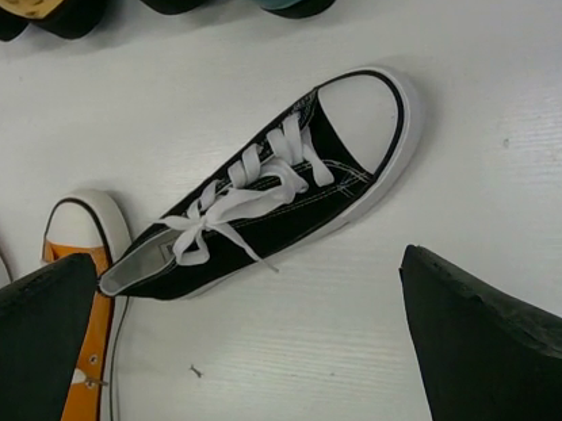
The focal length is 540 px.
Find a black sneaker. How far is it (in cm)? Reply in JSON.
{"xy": [327, 160], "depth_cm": 34.7}
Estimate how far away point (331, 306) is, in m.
0.392
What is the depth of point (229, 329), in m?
0.424
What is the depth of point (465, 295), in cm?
10.4
